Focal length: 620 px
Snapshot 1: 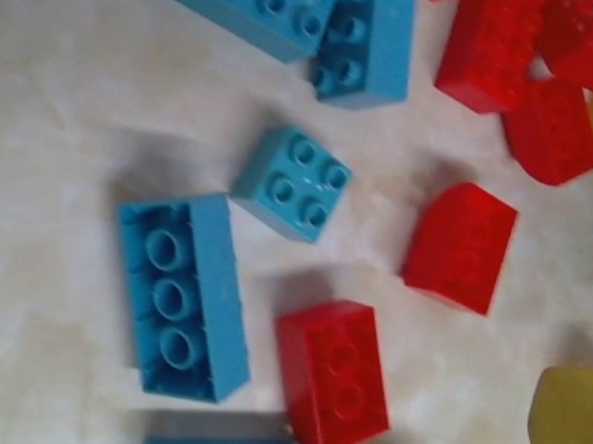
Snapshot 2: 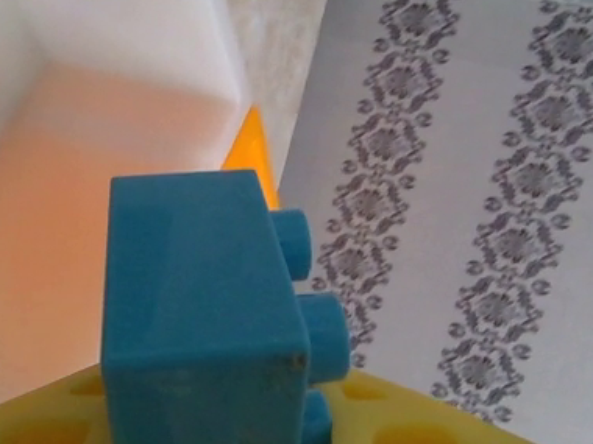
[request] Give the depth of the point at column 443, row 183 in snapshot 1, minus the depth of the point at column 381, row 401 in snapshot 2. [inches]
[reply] 8.0
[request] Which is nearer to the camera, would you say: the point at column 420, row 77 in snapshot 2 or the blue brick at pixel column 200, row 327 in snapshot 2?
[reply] blue brick at pixel column 200, row 327 in snapshot 2
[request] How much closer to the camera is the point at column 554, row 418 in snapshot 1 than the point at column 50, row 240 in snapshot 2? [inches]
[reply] 3.4
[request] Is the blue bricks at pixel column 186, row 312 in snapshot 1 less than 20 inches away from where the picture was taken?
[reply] Yes.
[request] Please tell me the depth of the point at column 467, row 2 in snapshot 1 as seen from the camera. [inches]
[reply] 10.9
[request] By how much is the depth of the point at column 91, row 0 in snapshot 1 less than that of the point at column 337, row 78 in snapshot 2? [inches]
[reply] 15.7
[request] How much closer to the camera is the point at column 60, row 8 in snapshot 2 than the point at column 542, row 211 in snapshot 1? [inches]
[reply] 5.2
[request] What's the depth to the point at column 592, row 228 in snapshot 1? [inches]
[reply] 13.4
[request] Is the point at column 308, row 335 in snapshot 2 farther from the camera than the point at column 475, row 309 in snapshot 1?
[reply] No.
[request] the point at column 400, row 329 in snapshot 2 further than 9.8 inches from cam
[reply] Yes.
